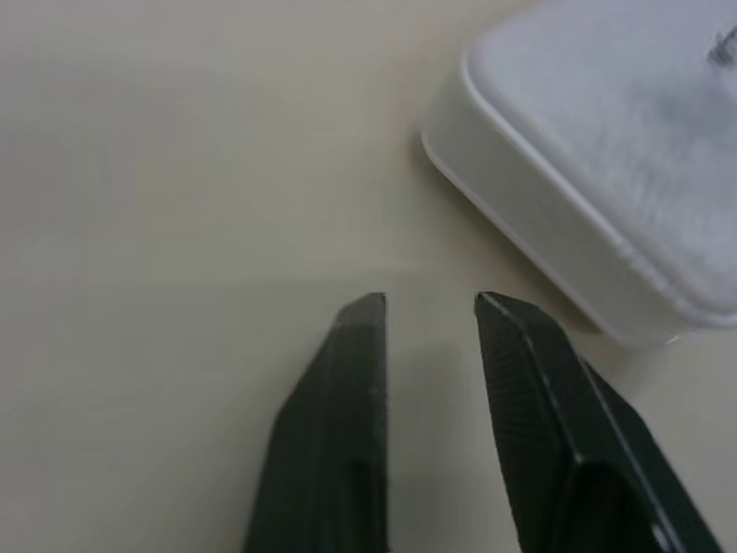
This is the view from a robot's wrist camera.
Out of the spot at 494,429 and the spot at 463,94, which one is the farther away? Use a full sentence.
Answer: When the spot at 494,429 and the spot at 463,94 are compared by camera distance, the farther is the spot at 463,94.
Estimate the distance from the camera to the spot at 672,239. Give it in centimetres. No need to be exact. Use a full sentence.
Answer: The depth of the spot at 672,239 is 9 centimetres.
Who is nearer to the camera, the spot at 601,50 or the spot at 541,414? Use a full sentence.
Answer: Measured from the camera, the closer of the spot at 601,50 and the spot at 541,414 is the spot at 541,414.
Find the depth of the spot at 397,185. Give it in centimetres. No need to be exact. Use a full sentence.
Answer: The range from the camera to the spot at 397,185 is 12 centimetres.
